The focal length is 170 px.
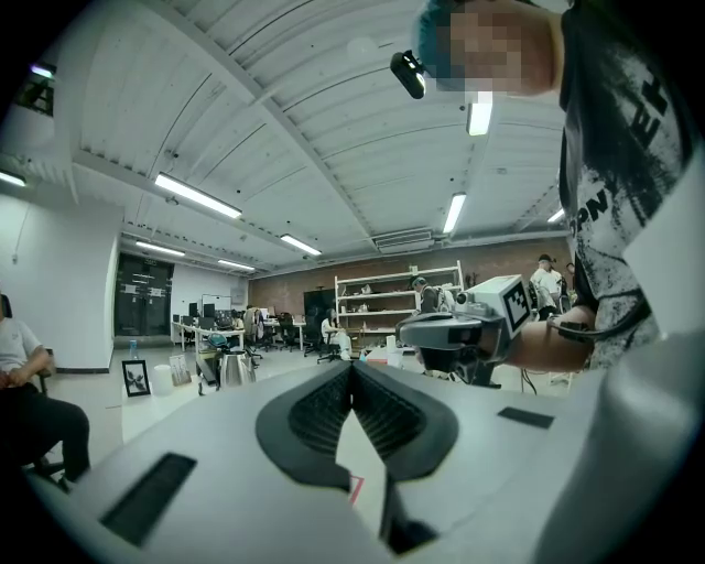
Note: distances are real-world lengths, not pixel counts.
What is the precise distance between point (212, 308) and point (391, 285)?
4.187m

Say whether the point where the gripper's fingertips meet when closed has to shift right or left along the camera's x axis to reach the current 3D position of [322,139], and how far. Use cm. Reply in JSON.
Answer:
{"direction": "left", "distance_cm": 32.0}

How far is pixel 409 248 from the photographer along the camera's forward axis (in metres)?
4.083

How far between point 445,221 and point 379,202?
4.041 ft

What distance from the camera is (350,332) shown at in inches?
160.57

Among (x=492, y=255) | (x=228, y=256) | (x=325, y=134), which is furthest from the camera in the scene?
(x=228, y=256)

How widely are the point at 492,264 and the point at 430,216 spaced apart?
84.89 inches

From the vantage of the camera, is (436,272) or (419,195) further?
(436,272)

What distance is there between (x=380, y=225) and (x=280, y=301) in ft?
12.716

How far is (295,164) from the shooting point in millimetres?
1796

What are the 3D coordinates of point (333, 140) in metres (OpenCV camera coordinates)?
(-0.193, -1.551, 1.513)

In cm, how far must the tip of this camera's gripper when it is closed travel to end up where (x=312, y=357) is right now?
427.3

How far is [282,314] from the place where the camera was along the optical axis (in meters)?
4.555

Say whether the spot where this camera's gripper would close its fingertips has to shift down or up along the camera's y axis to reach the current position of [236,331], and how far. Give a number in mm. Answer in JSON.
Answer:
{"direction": "down", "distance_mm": 937}

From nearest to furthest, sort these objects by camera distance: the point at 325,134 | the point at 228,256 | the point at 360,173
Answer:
1. the point at 325,134
2. the point at 360,173
3. the point at 228,256

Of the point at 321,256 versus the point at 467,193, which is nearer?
the point at 467,193

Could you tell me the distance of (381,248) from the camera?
13.325ft

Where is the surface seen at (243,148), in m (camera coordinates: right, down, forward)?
(-1.214, -1.510, 1.397)

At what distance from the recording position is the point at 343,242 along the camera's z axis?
14.056 ft

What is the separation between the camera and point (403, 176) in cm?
210.7

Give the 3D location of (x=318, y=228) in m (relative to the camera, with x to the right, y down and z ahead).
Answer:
(-0.696, -1.137, 3.510)

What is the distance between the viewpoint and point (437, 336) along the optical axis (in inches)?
7.10

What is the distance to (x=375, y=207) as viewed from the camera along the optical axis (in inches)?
113.52

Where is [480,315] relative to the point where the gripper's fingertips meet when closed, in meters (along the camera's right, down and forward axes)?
(0.162, -0.007, 0.073)

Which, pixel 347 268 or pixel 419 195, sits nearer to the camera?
pixel 419 195

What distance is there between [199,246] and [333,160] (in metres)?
4.289

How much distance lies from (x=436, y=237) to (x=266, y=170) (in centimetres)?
367.8
